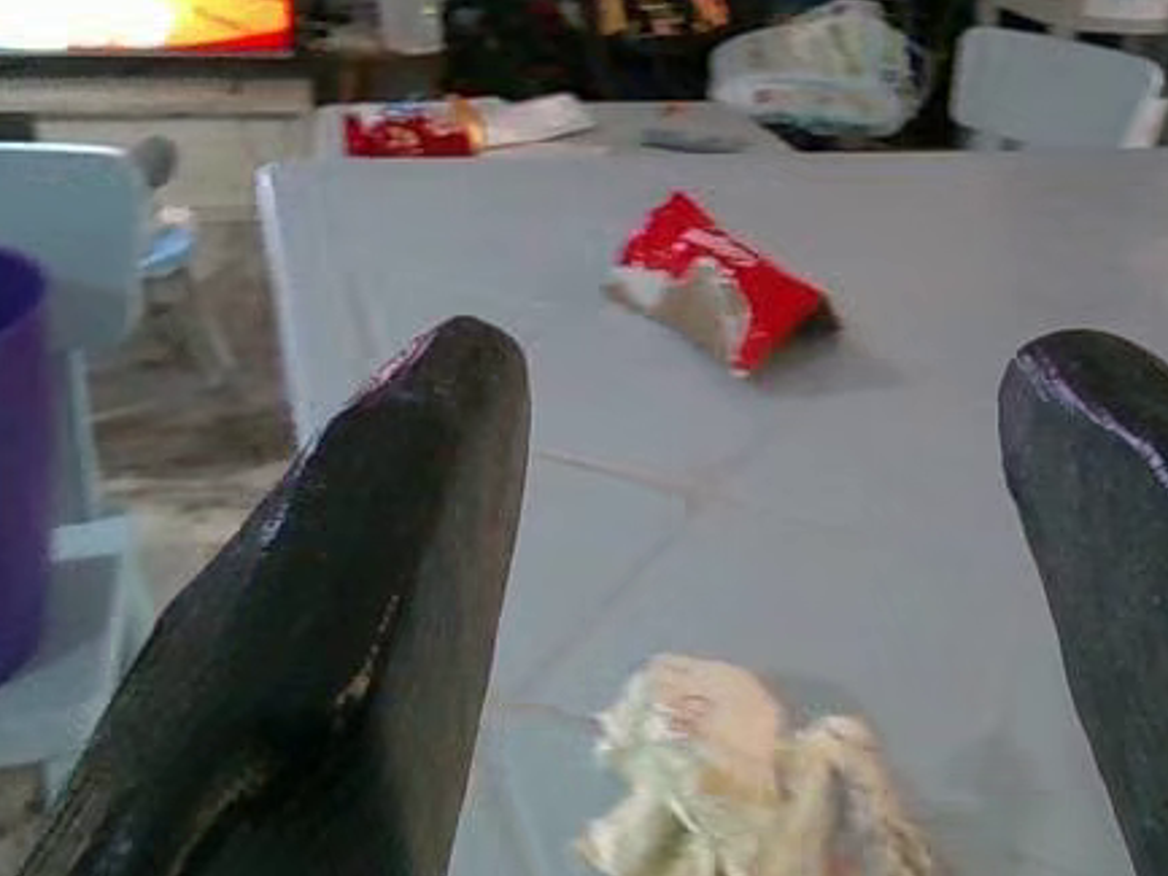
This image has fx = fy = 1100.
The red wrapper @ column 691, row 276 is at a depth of 18.8 inches.
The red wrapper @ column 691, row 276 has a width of 1.8 inches.
